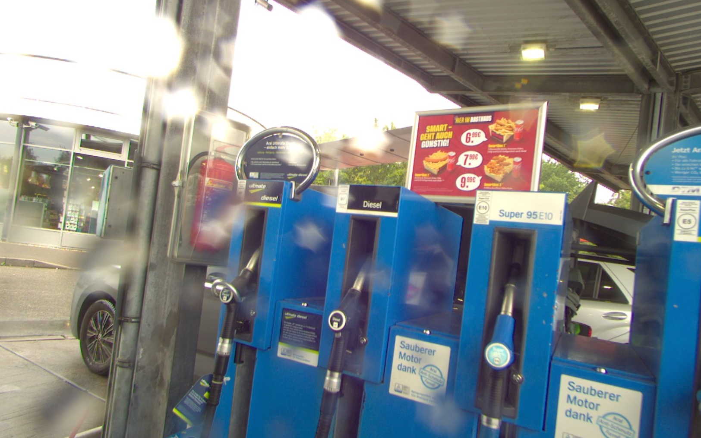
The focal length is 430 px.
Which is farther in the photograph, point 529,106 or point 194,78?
point 194,78

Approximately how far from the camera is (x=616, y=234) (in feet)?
7.32

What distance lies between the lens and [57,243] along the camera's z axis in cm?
1270

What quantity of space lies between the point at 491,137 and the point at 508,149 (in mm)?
113

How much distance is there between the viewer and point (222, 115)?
6.53ft

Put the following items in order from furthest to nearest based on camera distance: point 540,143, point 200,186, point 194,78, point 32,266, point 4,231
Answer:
point 4,231 > point 32,266 > point 194,78 > point 200,186 > point 540,143

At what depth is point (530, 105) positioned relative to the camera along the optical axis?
45.4 inches

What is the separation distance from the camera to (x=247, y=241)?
73.1 inches

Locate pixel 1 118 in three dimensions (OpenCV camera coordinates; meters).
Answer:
(-10.82, -3.01, 13.07)

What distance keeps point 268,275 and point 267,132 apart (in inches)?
64.0

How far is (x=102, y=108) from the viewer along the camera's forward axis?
1286cm

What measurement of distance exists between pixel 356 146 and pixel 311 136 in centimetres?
1265

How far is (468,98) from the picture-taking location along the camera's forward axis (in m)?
1.40

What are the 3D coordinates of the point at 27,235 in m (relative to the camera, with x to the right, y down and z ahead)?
(-9.81, 0.49, 12.70)

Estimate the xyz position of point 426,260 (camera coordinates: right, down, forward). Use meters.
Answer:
(0.24, 0.13, 1.34)

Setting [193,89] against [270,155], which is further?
[193,89]

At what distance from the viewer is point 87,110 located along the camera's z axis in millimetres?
12740

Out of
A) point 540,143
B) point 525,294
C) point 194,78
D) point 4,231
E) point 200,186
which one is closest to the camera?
point 540,143

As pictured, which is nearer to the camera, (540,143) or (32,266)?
(540,143)

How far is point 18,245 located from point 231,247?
43.1 ft

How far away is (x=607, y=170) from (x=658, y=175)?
24.2 feet

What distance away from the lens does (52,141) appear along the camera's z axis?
15.8 meters

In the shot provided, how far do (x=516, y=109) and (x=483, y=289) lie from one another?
126 cm
